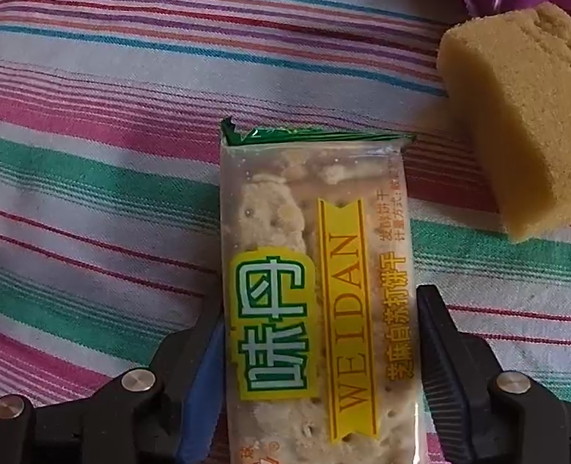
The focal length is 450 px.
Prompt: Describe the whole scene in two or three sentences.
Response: A clear packet of pale crackers with green and yellow printing lies on a striped cloth, with a dark gripper finger on each side of it. A tan, sponge-like block sits at the upper right, and part of something shiny and purple shows at the top edge. The cloth has stripes of green, pink, blue and white.

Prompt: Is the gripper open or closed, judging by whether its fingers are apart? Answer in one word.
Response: Open

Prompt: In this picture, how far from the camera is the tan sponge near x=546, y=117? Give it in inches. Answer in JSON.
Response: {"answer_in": 4.0}

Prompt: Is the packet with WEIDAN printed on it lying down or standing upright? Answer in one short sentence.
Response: The packet is lying down.

